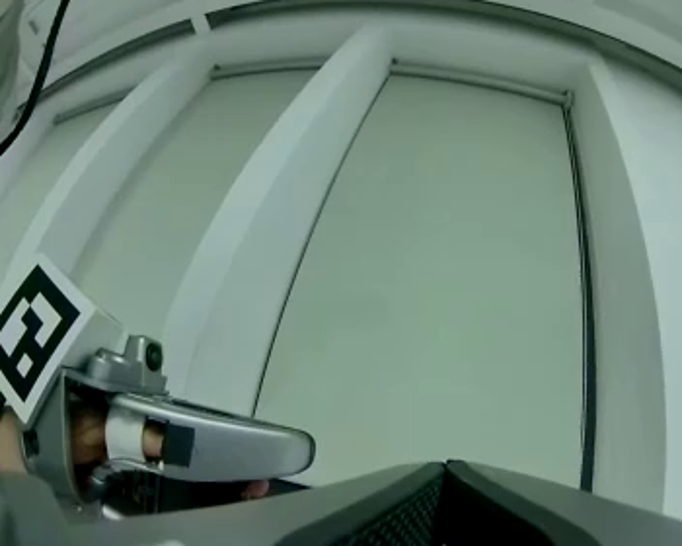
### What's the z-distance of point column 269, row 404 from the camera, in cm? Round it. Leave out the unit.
58

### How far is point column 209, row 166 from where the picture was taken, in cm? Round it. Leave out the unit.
101

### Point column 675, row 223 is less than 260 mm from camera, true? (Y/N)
N

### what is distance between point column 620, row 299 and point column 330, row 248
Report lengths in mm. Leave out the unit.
653

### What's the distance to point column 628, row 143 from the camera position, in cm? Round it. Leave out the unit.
49

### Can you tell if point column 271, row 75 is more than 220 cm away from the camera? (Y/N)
N

